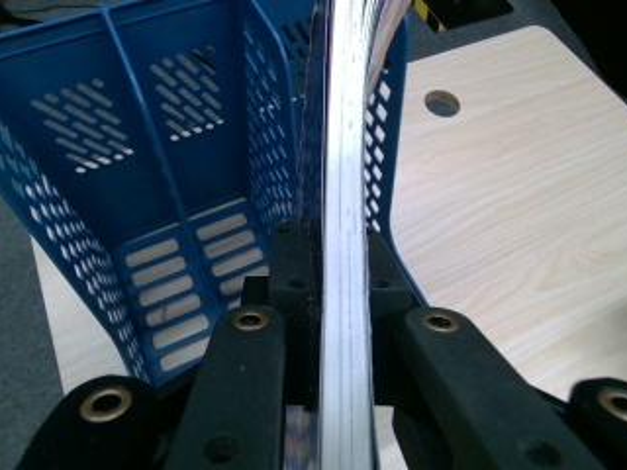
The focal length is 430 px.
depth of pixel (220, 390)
5.7 cm
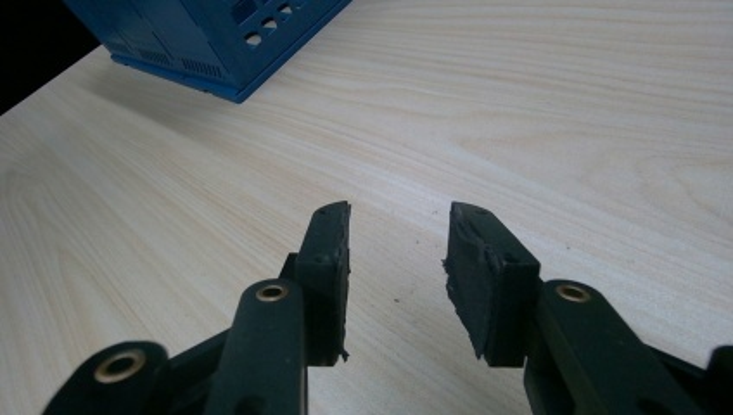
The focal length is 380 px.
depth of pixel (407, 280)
15.5 cm
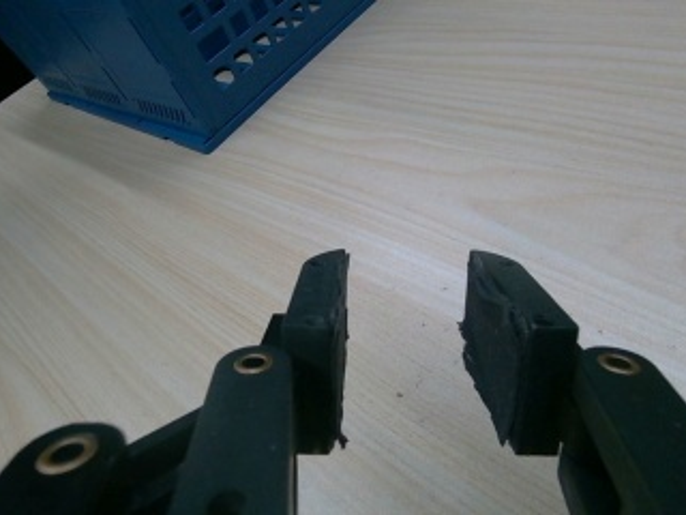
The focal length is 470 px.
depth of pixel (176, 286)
22.6 cm
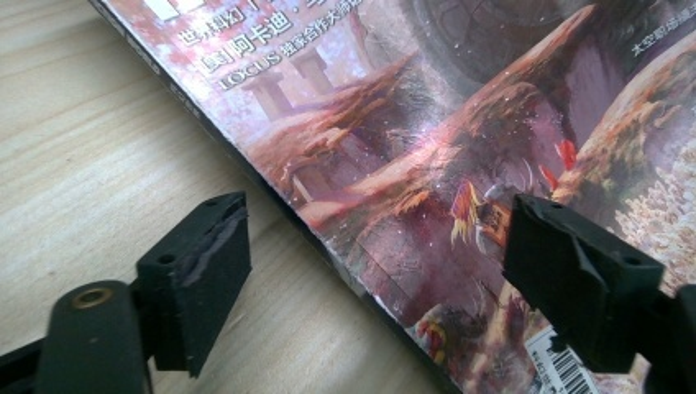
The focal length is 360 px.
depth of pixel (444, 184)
10.4 cm
